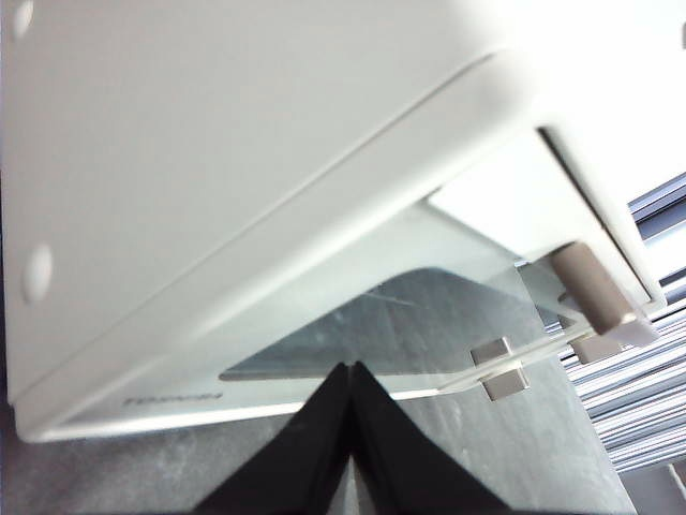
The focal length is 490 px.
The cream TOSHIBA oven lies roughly 5.9 centimetres from the fingertips.
